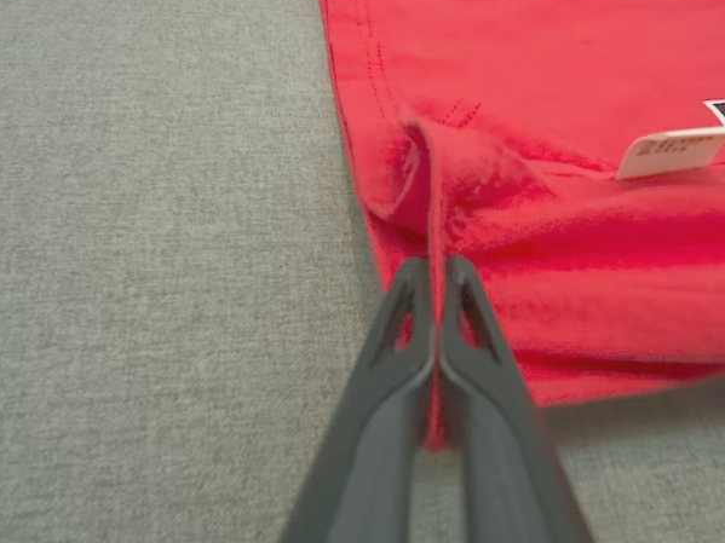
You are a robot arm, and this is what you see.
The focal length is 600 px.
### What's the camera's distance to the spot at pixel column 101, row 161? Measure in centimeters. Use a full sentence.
In camera coordinates, the spot at pixel column 101, row 161 has a depth of 17.2cm.

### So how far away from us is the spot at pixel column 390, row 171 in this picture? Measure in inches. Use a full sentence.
The camera is separated from the spot at pixel column 390, row 171 by 6.5in.

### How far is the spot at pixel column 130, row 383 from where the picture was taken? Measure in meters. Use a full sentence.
From the viewpoint of this photo, the spot at pixel column 130, row 383 is 0.134m away.

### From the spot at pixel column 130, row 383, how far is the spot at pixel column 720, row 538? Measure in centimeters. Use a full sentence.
A straight line from the spot at pixel column 130, row 383 to the spot at pixel column 720, row 538 would be 13.4cm long.

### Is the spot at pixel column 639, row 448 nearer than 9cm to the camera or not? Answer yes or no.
no

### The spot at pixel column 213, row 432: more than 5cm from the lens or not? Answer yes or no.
yes

